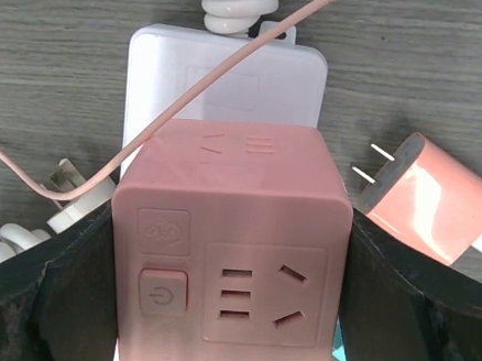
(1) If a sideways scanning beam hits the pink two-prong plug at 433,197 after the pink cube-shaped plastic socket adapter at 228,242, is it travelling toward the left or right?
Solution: Right
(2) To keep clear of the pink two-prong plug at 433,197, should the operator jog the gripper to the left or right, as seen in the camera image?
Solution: Left
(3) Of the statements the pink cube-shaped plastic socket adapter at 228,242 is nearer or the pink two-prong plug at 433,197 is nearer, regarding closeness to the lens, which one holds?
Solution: The pink cube-shaped plastic socket adapter is nearer
